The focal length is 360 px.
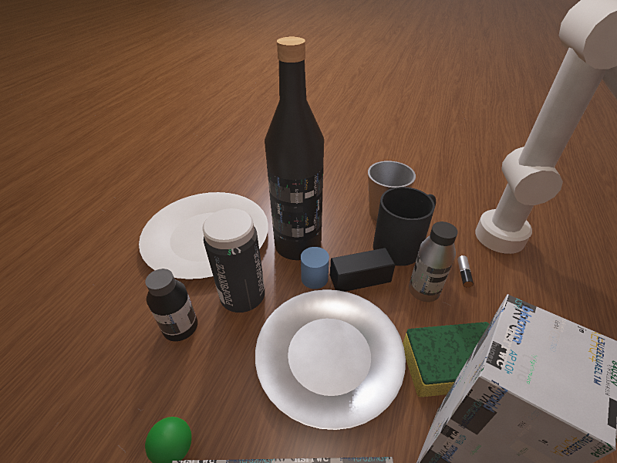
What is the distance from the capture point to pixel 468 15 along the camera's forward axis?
1.672m

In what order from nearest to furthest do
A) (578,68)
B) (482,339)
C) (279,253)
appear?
(482,339) → (578,68) → (279,253)

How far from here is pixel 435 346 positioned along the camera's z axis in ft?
1.347

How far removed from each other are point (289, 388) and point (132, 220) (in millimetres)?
414

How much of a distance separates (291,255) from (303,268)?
0.190ft

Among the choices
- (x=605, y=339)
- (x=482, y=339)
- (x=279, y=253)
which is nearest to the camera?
(x=605, y=339)

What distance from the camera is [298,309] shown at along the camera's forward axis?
0.479 meters

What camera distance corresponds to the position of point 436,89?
1.047m

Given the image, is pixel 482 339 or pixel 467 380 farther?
pixel 482 339

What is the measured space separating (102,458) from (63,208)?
1.514 feet

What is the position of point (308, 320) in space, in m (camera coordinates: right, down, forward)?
(0.001, 0.117, 0.475)

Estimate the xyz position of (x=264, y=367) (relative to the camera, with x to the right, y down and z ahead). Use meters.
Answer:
(-0.051, 0.157, 0.418)

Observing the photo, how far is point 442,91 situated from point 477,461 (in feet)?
3.247

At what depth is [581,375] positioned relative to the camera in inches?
8.35

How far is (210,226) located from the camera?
1.355 ft

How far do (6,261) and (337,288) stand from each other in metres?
0.512

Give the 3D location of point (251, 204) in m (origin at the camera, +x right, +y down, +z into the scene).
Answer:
(-0.100, -0.047, 0.637)

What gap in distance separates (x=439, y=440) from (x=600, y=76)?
41.3 cm

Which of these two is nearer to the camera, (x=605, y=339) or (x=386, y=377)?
(x=605, y=339)

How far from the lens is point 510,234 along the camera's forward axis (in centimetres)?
54.9

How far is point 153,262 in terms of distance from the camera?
53.8cm

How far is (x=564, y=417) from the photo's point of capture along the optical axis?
19.5 centimetres
